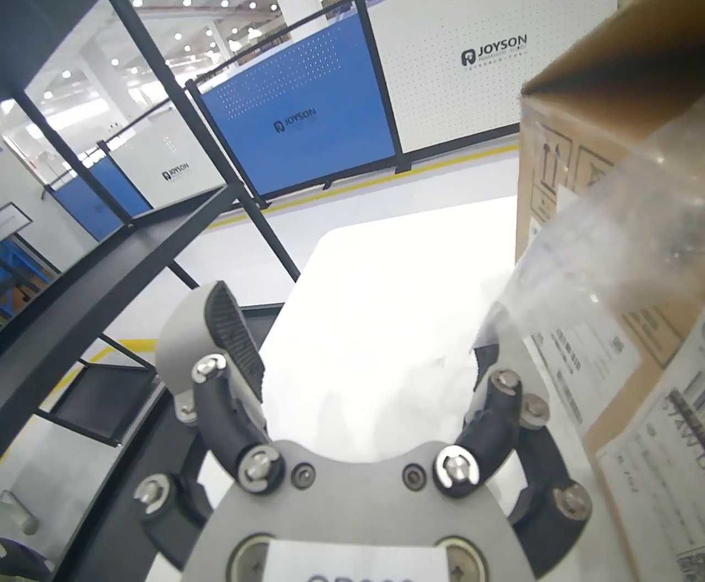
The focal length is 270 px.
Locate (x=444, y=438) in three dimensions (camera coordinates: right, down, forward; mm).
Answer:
(59, 102, 179)

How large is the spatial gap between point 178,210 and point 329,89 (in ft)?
6.289

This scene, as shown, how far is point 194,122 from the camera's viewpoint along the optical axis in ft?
1.371

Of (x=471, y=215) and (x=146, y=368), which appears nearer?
(x=471, y=215)

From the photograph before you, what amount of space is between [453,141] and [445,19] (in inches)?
30.11

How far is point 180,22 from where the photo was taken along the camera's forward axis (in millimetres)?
2883

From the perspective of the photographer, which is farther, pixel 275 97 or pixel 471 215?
pixel 275 97

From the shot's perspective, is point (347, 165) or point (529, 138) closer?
point (529, 138)

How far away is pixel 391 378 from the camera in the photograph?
225 millimetres

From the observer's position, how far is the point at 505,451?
66 millimetres

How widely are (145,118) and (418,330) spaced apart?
131.93 inches

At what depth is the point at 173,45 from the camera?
3.010 metres

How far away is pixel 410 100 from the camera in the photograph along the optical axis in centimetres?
189.4

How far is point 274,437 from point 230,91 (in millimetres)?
2663

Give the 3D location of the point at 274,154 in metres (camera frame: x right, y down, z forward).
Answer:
(-0.768, -1.242, 2.341)

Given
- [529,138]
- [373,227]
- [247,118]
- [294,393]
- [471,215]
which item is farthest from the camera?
[247,118]

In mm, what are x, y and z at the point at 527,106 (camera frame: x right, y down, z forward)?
(91, -100, 136)

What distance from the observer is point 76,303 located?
362 millimetres

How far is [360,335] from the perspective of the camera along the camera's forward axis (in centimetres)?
27.0

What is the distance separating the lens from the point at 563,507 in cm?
5.9

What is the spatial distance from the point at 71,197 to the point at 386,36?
341.6cm

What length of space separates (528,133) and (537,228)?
0.055 m

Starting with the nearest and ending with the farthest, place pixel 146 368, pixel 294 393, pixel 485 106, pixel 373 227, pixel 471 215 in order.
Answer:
pixel 294 393
pixel 471 215
pixel 373 227
pixel 146 368
pixel 485 106
